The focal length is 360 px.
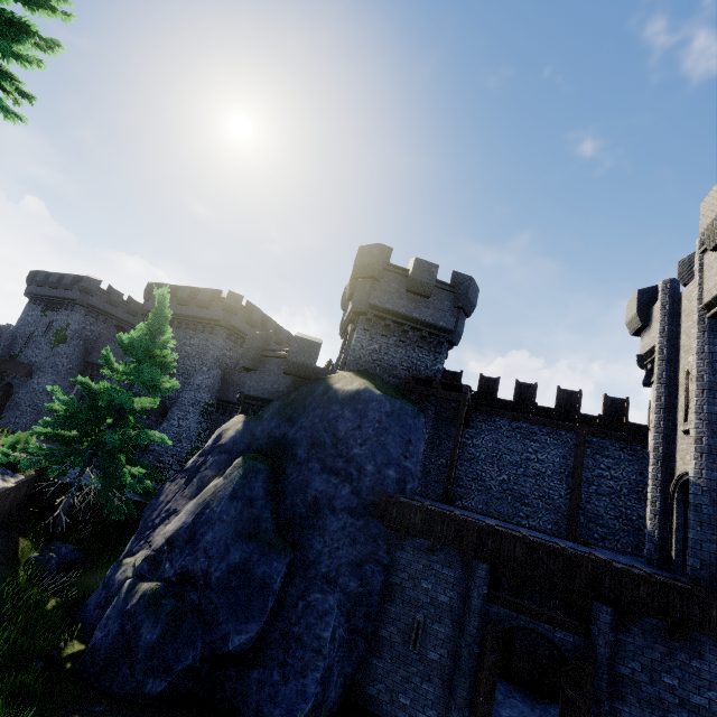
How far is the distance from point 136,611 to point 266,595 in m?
3.38

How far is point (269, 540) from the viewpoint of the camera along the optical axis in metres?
11.0

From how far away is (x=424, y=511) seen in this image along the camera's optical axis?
1158cm

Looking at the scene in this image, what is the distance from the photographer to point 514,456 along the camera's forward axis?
17.6 metres

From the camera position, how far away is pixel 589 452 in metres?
16.7

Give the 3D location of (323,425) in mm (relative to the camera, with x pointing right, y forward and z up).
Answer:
(-1387, 14086, -2619)

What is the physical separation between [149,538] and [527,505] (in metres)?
15.7

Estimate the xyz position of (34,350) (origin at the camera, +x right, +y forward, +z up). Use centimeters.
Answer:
(-3528, 3900, 91)

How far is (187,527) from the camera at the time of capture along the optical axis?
36.3ft

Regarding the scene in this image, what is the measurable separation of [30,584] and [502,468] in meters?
18.6

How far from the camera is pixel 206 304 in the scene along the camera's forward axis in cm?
3192

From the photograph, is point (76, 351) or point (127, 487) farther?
point (76, 351)

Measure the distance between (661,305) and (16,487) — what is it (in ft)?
83.2

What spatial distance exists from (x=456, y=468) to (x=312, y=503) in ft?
29.6

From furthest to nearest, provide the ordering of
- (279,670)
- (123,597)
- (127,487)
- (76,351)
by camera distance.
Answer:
(76,351) > (127,487) > (123,597) > (279,670)

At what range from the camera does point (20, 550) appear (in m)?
12.1

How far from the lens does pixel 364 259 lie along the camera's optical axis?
60.6 ft

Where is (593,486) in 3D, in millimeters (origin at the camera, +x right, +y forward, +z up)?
(10608, 16203, -5798)

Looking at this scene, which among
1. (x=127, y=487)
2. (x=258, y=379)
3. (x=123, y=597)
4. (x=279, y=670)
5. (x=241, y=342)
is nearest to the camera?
(x=279, y=670)

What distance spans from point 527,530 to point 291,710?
9.15 meters

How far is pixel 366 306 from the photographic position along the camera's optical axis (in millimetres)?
18125

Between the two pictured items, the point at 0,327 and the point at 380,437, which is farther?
the point at 0,327

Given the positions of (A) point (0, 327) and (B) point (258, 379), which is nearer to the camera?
(B) point (258, 379)
